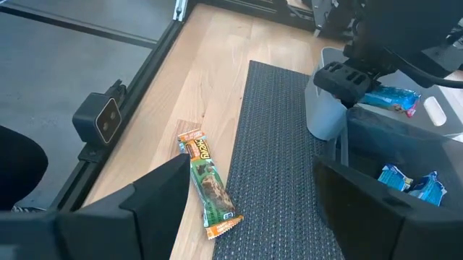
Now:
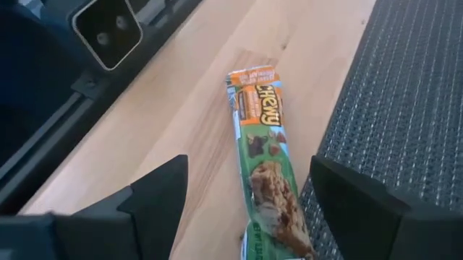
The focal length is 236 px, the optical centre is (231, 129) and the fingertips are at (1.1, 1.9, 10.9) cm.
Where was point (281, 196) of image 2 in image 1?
[216, 189]
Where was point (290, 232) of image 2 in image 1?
[223, 203]
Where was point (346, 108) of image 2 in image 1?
[239, 144]
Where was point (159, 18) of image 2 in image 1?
[123, 106]
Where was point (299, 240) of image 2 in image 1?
[228, 205]
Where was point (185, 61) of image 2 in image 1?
[148, 130]
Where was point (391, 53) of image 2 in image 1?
[255, 113]
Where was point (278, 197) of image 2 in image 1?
[216, 189]
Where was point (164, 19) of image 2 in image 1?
[127, 106]
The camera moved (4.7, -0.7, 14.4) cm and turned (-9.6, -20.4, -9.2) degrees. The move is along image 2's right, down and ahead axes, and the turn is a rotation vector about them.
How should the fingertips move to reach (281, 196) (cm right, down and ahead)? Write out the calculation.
In image 1: (216, 189)
Lens distortion: small
With the camera's turn undone = (216, 189) rotated by (9.6, 20.4, 9.2) degrees = (295, 153)
Parallax in y = 153 - 196 = -43 px
Pixels from centre = 153 - 129 = 24 px
Depth = (focal length * move down - pixels from centre * move ahead) / parallax = (236 * (-0.7) - 24 * 14.4) / (-43) = (-165.2 - 345.6) / (-43) = -510.8 / (-43) = 11.9 cm
Right of the camera = (x - centre x) * depth / focal length = (281 - 231) * 11.9 / 236 = 2.5 cm
Down from the camera = (y - centre y) * depth / focal length = (196 - 129) * 11.9 / 236 = 3.4 cm
From the fingertips = (right, down, depth) - fingertips = (2.5, 3.4, 11.9) - (1.1, 1.9, 10.9) = (1.4, 1.5, 1.0) cm
Is that point where the fingertips would close? maybe
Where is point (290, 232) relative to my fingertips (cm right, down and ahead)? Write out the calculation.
In image 1: (223, 203)
Lens distortion: small
With the camera's turn undone = (223, 203) rotated by (9.6, 20.4, 9.2) degrees = (299, 168)
Parallax in y = 168 - 232 = -64 px
Pixels from centre = 168 - 129 = 39 px
Depth = (focal length * move down - pixels from centre * move ahead) / parallax = (236 * (-0.7) - 39 * 14.4) / (-64) = (-165.2 - 561.6) / (-64) = -726.8 / (-64) = 11.4 cm
Right of the camera = (x - centre x) * depth / focal length = (290 - 231) * 11.4 / 236 = 2.9 cm
Down from the camera = (y - centre y) * depth / focal length = (232 - 129) * 11.4 / 236 = 5.0 cm
From the fingertips = (right, down, depth) - fingertips = (2.9, 5.0, 11.4) - (1.1, 1.9, 10.9) = (1.8, 3.1, 0.5) cm
Is that point where the fingertips would close? no
